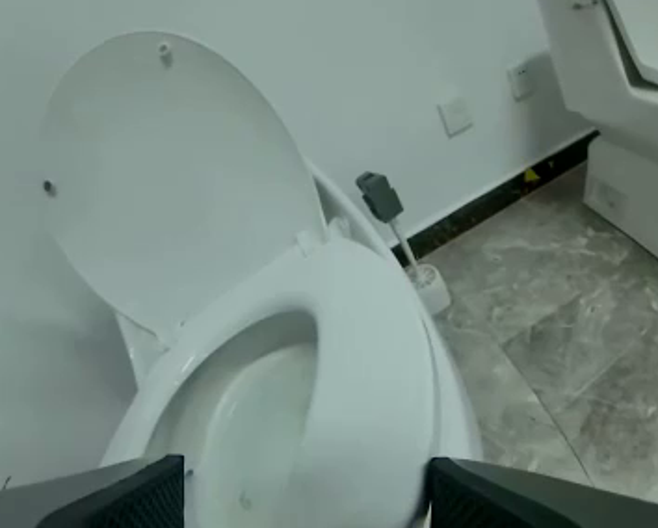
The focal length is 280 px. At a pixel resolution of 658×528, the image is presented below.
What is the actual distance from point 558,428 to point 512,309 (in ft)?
0.938

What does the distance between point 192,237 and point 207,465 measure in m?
0.319

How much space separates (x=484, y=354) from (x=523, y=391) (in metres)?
0.117

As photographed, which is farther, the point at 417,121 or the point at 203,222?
the point at 417,121

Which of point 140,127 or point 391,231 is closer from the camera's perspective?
point 140,127

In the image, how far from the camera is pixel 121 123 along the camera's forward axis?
0.297m

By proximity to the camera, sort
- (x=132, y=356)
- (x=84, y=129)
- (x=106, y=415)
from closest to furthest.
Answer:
(x=84, y=129) → (x=132, y=356) → (x=106, y=415)

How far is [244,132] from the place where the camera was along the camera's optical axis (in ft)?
1.040

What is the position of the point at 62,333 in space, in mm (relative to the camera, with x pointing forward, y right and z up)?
(601, -778, -168)

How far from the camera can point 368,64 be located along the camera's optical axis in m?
0.583

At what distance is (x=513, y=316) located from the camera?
575mm

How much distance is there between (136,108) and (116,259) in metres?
0.206

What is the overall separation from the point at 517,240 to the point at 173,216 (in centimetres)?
82.6

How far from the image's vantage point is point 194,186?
0.338 meters

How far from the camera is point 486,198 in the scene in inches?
31.76

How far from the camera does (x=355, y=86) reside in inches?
23.69

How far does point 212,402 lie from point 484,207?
881 millimetres

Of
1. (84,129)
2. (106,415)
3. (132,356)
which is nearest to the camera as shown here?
(84,129)

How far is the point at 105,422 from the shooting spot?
0.578 metres

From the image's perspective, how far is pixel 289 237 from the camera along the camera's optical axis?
0.367 metres

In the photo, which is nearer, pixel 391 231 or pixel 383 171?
pixel 383 171

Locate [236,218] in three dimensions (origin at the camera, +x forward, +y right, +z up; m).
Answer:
(0.357, -0.118, 0.061)

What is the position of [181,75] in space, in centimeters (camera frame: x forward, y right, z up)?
(28.8, -16.7, 23.1)
